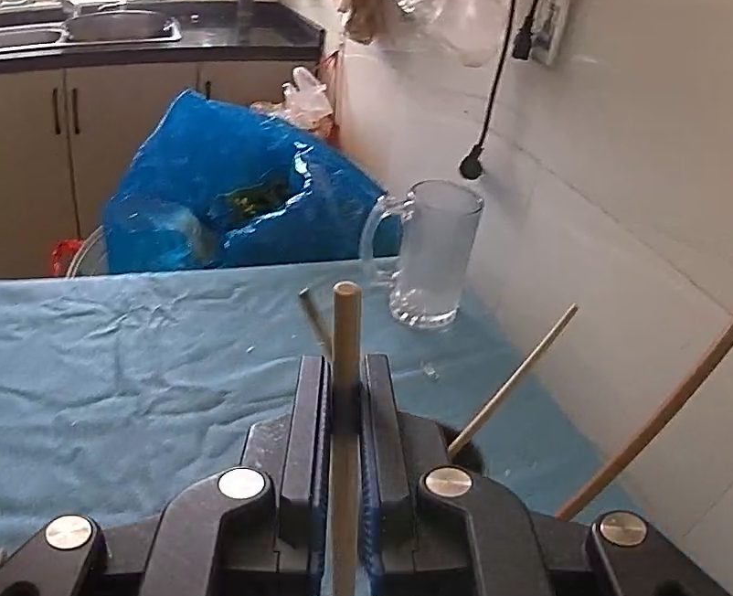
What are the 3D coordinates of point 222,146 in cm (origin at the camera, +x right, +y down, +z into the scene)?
(-23.2, -24.0, 85.7)

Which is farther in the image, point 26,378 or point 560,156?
point 560,156

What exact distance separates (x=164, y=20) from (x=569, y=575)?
1656 millimetres

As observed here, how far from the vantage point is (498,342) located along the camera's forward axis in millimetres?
637

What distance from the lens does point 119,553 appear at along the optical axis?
71 mm

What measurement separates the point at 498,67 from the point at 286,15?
1.19m

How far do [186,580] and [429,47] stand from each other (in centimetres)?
99.3

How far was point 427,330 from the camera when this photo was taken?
637mm

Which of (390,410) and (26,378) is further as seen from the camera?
(26,378)

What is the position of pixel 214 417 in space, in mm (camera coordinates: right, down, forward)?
(-135, 109, 486)

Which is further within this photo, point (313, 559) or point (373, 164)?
point (373, 164)

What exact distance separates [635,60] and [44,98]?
4.500ft

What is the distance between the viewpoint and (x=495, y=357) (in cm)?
61.3

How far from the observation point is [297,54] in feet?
4.68

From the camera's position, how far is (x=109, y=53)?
1238 mm

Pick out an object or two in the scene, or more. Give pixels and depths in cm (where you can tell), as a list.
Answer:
- blue table (58, 393): 46.7 cm
- chopstick (346, 484)

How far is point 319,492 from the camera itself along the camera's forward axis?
0.276ft

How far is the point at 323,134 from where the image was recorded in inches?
53.83
